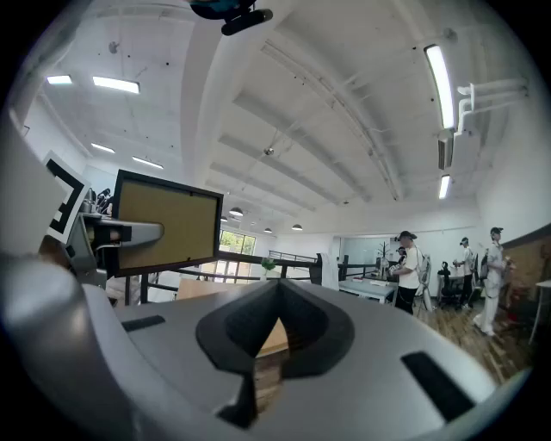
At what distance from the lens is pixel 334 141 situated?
2640 mm

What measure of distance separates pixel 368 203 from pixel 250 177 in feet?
16.52

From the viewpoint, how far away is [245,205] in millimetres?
6955

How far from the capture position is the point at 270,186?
5.55 meters

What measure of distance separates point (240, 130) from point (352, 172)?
3.39 meters

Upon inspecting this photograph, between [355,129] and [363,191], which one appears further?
[363,191]

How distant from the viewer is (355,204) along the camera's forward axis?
5.20 m

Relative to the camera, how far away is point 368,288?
141.1 centimetres

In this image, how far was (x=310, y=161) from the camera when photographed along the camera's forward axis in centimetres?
364.4

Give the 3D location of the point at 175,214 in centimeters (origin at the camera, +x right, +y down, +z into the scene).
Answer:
(-18.1, -0.3, 19.0)

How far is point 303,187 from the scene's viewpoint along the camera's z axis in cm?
515.1

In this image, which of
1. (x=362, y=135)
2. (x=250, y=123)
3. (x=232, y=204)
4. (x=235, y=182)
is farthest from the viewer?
(x=232, y=204)

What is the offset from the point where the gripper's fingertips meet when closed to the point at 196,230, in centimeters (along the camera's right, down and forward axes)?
(-15.4, -2.6, 12.1)

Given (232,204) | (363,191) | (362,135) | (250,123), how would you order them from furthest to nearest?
(232,204), (363,191), (250,123), (362,135)

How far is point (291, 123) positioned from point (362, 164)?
2167 millimetres

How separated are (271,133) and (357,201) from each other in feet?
14.32

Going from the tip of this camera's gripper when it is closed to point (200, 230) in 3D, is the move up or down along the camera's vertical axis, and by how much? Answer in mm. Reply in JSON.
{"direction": "up", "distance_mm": 26}

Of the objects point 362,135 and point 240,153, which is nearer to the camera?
point 362,135

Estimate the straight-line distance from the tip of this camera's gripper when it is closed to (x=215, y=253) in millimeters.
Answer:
208

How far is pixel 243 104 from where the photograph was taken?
2.03 m

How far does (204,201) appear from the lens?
237mm

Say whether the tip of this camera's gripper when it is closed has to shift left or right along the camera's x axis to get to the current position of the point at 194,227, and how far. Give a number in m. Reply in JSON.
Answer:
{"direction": "left", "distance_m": 0.157}

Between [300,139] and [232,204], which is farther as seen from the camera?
[232,204]

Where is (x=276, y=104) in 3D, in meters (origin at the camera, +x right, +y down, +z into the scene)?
(-0.054, -2.175, 2.058)

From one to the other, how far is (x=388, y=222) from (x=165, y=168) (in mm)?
8913

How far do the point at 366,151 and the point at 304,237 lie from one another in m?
5.04

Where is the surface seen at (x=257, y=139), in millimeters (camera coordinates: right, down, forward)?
(-579, -2075, 3145)
